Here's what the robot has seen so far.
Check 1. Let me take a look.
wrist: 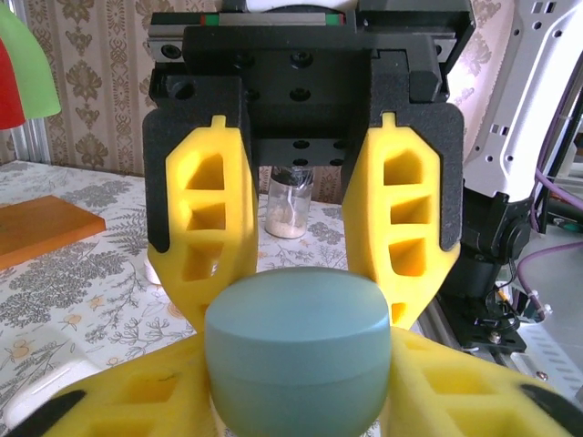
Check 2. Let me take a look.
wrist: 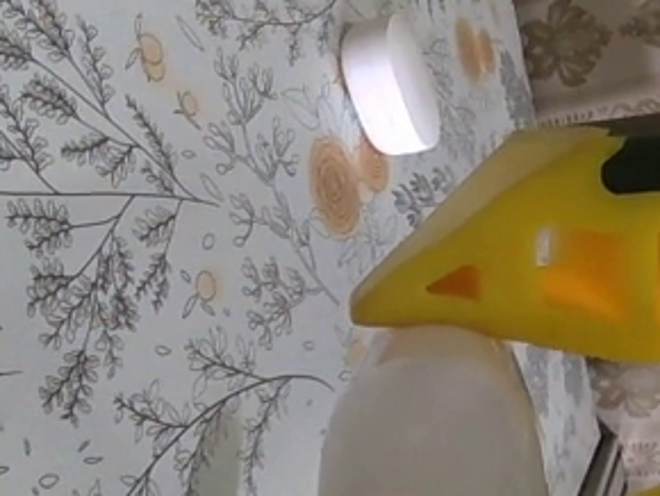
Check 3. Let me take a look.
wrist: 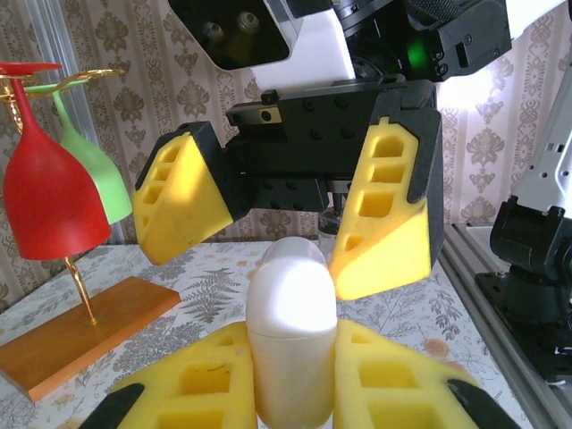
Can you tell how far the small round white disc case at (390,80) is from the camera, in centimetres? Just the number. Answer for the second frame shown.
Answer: 36
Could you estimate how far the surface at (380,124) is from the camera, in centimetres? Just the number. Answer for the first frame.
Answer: 9
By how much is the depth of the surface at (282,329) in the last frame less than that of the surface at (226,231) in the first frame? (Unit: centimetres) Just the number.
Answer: 2
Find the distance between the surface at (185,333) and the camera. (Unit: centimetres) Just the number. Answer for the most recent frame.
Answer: 47
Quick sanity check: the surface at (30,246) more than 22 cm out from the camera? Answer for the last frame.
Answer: yes
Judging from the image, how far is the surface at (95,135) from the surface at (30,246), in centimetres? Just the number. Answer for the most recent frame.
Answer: 51
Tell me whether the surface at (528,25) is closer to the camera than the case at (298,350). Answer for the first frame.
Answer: no
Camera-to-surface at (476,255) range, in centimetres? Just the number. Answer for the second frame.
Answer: 10
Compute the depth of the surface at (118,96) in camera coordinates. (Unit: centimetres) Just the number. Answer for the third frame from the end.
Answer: 68
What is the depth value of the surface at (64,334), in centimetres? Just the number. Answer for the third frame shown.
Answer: 46
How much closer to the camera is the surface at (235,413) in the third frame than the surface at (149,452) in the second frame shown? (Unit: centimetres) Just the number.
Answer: 18
